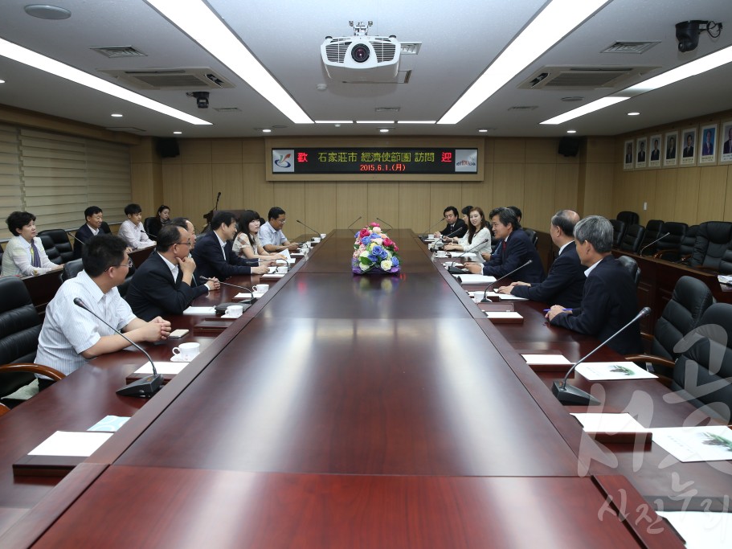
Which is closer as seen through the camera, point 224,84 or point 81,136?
point 224,84

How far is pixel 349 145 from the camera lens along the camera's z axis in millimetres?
9512

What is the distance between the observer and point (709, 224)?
5.85 metres

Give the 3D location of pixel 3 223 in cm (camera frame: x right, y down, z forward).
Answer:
(-423, -59, 632)

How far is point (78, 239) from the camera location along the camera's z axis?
6.47 metres

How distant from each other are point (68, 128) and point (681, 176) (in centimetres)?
806

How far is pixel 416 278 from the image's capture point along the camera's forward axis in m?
3.46

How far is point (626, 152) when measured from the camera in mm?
9013

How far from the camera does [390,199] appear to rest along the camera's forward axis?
32.2 feet

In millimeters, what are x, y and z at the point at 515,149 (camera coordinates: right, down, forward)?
(2616, -2197, 9696)

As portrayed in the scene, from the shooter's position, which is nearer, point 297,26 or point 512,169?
point 297,26

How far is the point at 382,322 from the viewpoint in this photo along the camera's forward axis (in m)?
2.26

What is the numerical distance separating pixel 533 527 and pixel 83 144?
8.57 metres

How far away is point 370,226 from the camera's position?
4.18 metres

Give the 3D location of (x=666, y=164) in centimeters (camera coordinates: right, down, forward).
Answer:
(418, -153, 774)

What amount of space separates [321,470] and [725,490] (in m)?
0.89

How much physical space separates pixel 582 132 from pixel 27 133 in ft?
25.6

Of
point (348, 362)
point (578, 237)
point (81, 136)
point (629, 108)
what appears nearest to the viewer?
point (348, 362)

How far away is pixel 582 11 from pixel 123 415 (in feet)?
9.90

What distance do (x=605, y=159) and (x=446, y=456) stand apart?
9366mm

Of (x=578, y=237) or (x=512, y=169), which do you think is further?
(x=512, y=169)

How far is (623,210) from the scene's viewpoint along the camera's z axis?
890cm

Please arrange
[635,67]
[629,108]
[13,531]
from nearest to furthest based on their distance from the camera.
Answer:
1. [13,531]
2. [635,67]
3. [629,108]
